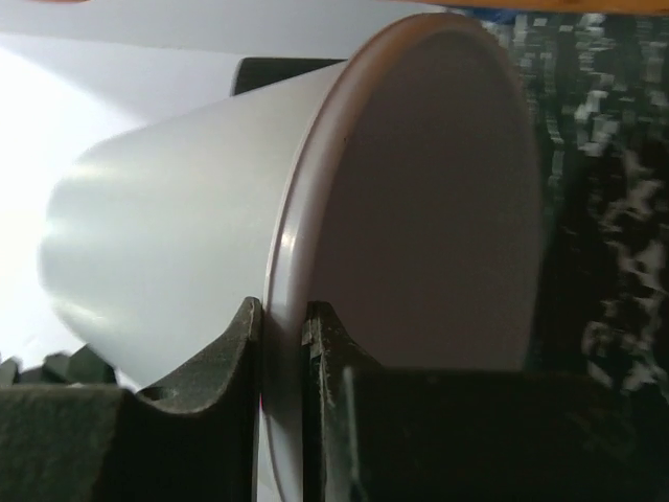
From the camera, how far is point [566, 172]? 291 mm.
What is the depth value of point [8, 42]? 872 mm.
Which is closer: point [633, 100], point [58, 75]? Point [633, 100].
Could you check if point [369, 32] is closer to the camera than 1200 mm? Yes.
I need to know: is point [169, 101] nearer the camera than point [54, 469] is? No.
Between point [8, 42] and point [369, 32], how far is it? 714 mm.
